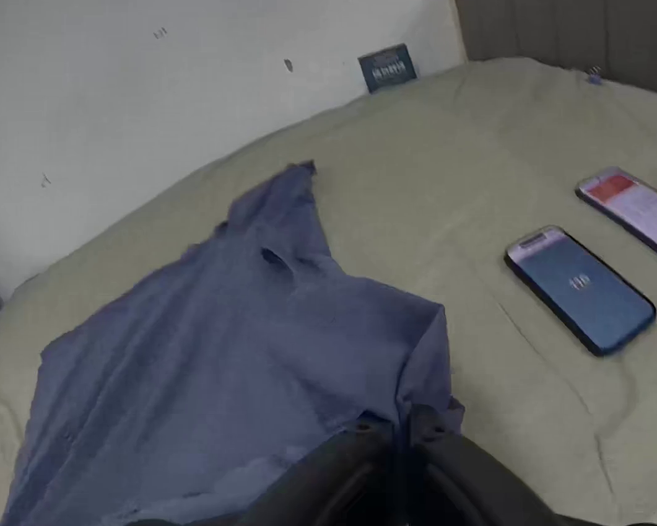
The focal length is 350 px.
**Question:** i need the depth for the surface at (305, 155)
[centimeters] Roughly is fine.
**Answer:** 74 centimeters

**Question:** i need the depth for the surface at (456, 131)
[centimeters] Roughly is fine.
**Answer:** 55 centimeters

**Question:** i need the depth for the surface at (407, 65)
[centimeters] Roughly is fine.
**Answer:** 107 centimeters

